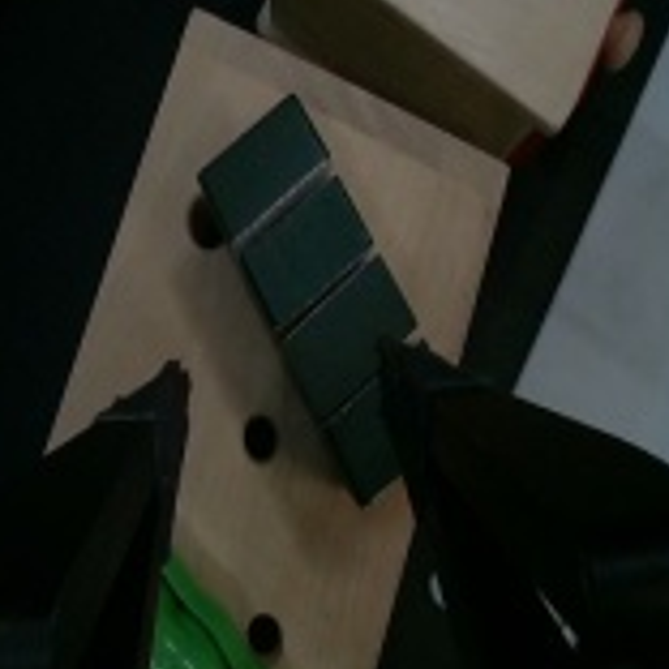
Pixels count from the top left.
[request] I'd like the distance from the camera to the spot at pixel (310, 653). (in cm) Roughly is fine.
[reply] roughly 23 centimeters
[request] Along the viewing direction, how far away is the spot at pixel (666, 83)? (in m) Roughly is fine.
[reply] roughly 0.37 meters
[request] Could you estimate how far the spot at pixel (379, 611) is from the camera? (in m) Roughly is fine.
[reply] roughly 0.23 meters
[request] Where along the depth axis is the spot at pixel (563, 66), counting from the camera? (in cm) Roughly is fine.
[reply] roughly 27 centimeters
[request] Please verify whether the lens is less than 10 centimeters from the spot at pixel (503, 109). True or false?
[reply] false
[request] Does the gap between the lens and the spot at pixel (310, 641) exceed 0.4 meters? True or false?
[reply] false
